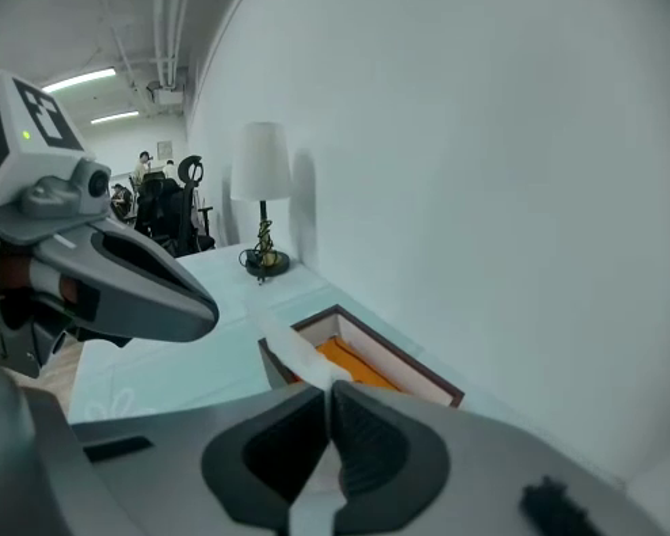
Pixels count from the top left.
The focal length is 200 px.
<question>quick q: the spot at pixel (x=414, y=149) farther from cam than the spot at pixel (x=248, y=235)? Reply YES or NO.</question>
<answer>NO</answer>
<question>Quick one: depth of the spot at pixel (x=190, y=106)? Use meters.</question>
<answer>approximately 2.500 m</answer>
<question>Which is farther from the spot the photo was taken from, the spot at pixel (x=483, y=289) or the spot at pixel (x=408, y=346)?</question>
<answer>the spot at pixel (x=408, y=346)</answer>
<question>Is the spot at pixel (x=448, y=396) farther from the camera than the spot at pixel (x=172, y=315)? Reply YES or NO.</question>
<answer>YES</answer>
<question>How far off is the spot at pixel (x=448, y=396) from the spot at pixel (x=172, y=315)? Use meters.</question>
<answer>approximately 0.238 m</answer>
